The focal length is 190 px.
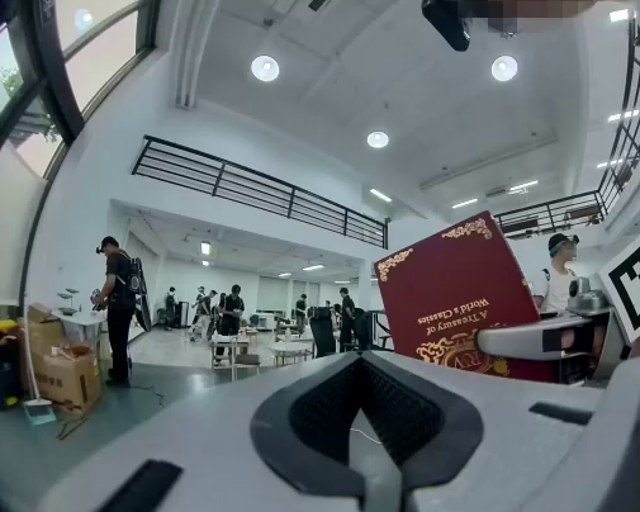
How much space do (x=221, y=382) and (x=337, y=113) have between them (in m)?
6.321

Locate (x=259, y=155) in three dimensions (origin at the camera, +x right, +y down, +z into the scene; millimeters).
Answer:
(-1421, -2255, 4054)

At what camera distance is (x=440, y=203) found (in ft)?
25.675

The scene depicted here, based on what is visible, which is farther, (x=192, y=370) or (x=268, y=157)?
(x=268, y=157)

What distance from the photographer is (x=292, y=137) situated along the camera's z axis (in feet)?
14.277

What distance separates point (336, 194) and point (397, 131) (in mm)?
2671

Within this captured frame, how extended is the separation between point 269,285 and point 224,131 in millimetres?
5907

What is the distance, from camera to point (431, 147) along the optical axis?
5021mm

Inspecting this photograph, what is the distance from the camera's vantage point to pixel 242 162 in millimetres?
3805

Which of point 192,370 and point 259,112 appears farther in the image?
point 259,112

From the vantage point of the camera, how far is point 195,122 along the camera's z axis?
3.338 meters

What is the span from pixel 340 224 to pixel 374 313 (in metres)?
2.444

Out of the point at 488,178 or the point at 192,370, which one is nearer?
the point at 192,370

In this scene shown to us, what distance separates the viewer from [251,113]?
383.4cm

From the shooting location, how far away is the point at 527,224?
3.436 metres

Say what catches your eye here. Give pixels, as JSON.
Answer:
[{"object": "book", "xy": [455, 297]}]

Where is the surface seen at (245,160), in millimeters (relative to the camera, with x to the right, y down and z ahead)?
(-1646, -2032, 3848)

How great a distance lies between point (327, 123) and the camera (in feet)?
16.173
